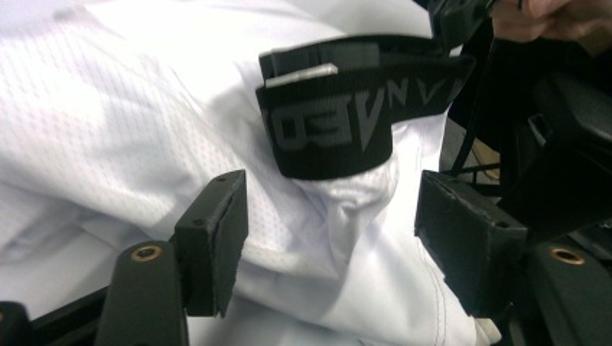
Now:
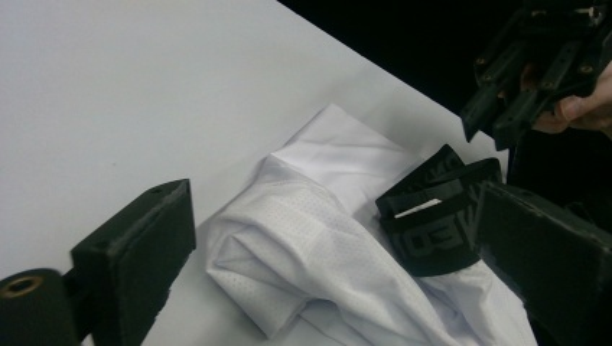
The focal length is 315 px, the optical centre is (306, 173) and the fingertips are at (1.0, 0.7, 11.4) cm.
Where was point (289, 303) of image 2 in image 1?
[22, 206]
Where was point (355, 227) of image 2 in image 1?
[150, 93]
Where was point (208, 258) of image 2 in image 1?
out of view
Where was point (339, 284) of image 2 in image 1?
[101, 180]
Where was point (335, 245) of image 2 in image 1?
[105, 121]
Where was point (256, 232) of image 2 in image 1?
out of view
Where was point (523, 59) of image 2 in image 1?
out of view
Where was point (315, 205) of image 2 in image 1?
[75, 55]
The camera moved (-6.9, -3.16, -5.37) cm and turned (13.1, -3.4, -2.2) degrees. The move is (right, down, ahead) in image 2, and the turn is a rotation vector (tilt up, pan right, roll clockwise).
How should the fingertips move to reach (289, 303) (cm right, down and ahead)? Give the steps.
Match in image 1: (22, 206)
Lens distortion: small
With the camera's turn undone = (22, 206) rotated by (-13.1, 3.4, 2.2) degrees = (40, 267)
Parallax in x = 40 - 289 = -249 px
Pixels from centre = 40 - 306 = -266 px
Depth = (focal length * move right - pixels from centre * move ahead) / parallax = (315 * (-6.9) - (-266) * (-5.37)) / (-249) = (-2173.5 - 1428.42) / (-249) = -3601.92 / (-249) = 14.5 cm
Right of the camera = (x - centre x) * depth / focal length = (289 - 306) * 14.5 / 315 = -0.8 cm
Down from the camera = (y - centre y) * depth / focal length = (303 - 173) * 14.5 / 315 = 6.0 cm
From the fingertips = (right, down, depth) - fingertips = (-0.8, 6.0, 14.5) - (1.0, 0.7, 11.4) = (-1.8, 5.3, 3.1) cm
Between the fingers? no
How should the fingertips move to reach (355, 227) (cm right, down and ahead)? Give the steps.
Match in image 1: (150, 93)
Lens distortion: small
With the camera's turn undone = (150, 93) rotated by (-13.1, 3.4, 2.2) degrees = (179, 163)
Parallax in x = 179 - 355 = -176 px
Pixels from centre = 179 - 306 = -127 px
Depth = (focal length * move right - pixels from centre * move ahead) / parallax = (315 * (-6.9) - (-127) * (-5.37)) / (-176) = (-2173.5 - 681.99) / (-176) = -2855.49 / (-176) = 16.2 cm
Right of the camera = (x - centre x) * depth / focal length = (355 - 306) * 16.2 / 315 = 2.5 cm
Down from the camera = (y - centre y) * depth / focal length = (227 - 173) * 16.2 / 315 = 2.8 cm
From the fingertips = (right, down, depth) - fingertips = (2.5, 2.8, 16.2) - (1.0, 0.7, 11.4) = (1.5, 2.1, 4.8) cm
Between the fingers? no
